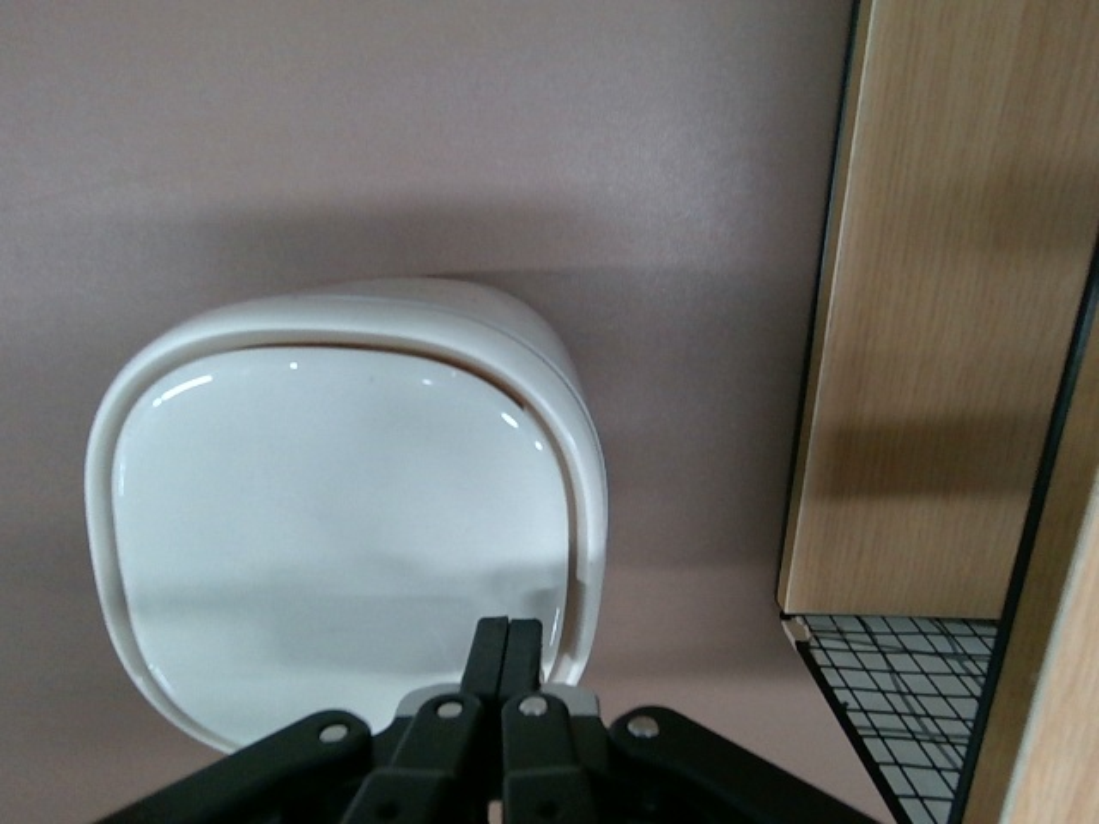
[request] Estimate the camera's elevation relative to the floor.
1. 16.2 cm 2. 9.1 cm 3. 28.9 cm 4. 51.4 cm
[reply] 3
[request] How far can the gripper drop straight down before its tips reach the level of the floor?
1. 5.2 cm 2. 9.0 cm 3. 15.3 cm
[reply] 3
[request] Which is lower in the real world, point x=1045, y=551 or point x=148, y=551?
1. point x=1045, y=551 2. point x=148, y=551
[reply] 2
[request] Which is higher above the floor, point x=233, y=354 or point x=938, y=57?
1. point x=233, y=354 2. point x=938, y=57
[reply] 1
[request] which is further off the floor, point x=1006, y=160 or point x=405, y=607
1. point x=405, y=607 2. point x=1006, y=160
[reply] 1
